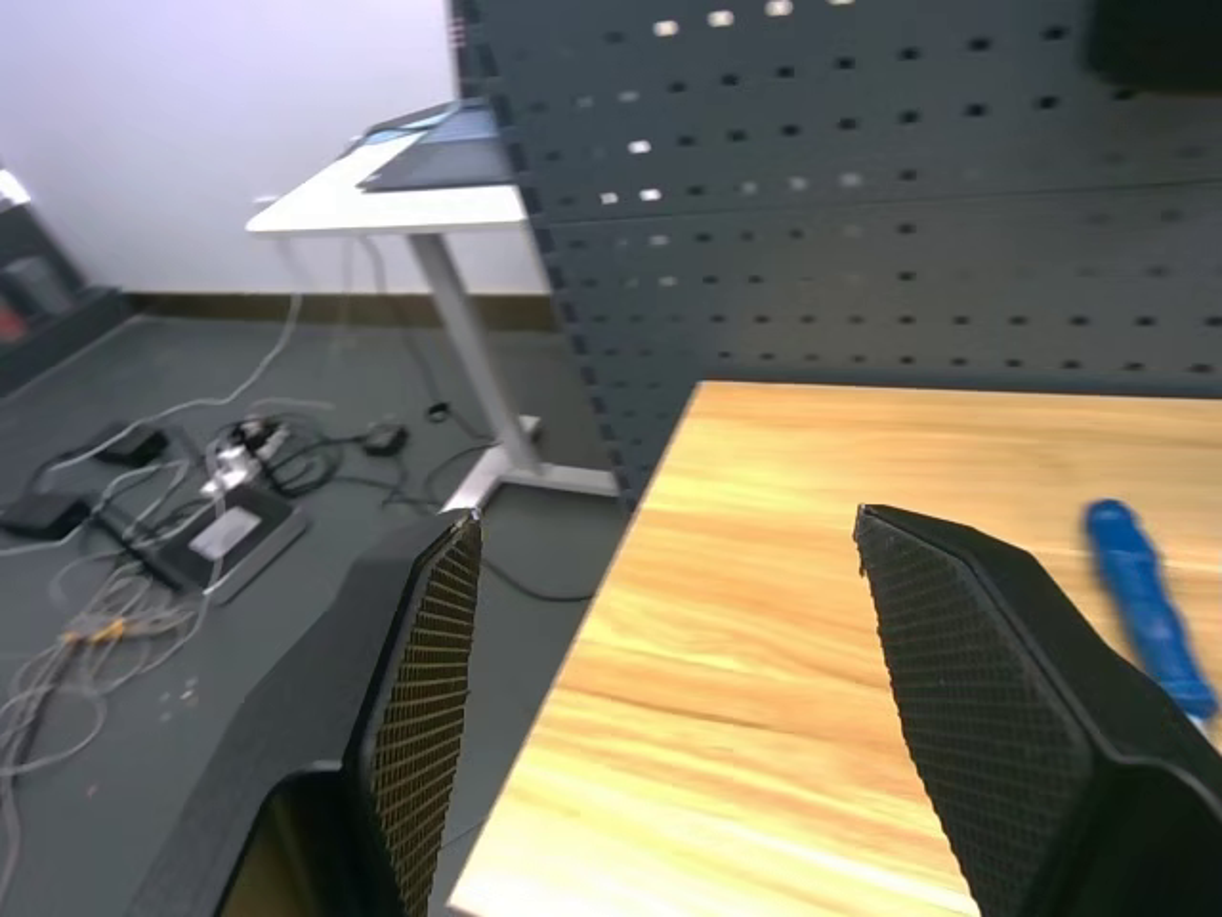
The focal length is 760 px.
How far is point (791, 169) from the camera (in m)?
0.395
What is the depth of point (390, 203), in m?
1.091
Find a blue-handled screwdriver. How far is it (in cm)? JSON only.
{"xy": [1150, 604], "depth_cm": 28.6}
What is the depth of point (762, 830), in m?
0.277
